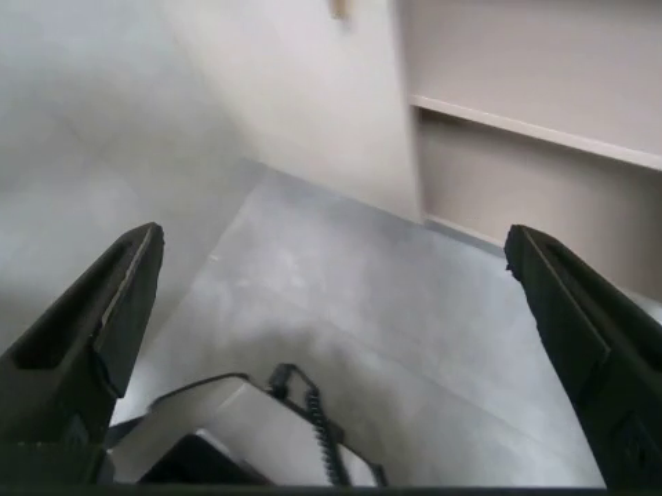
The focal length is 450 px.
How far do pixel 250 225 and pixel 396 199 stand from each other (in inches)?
15.75

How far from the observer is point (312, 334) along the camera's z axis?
89.9 cm

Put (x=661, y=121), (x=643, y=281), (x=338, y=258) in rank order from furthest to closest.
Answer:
(x=338, y=258) > (x=643, y=281) > (x=661, y=121)

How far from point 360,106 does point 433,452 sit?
22.23 inches

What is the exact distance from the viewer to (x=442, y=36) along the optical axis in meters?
0.584

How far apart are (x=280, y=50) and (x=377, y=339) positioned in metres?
0.535

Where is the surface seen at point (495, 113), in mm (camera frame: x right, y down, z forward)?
(183, -150, 515)

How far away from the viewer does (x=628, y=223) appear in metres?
0.687

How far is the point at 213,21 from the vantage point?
1.979 ft

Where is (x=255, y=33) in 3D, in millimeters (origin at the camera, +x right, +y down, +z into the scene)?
(-98, -278, 580)

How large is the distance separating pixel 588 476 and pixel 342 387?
399 millimetres

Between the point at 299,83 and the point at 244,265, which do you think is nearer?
the point at 299,83

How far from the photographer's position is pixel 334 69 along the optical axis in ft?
1.827

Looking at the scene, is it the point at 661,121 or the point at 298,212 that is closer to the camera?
the point at 661,121

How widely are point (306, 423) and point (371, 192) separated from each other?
40.3cm

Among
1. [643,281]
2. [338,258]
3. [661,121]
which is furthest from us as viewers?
[338,258]

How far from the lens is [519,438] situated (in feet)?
2.412

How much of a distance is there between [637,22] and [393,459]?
700 mm

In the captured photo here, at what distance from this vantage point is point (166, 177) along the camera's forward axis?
2.775 feet

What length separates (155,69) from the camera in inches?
28.85

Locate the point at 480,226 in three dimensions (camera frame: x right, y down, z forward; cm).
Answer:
(24.0, -3.4, 74.7)

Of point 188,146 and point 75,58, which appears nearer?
point 75,58

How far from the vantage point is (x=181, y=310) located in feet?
3.304
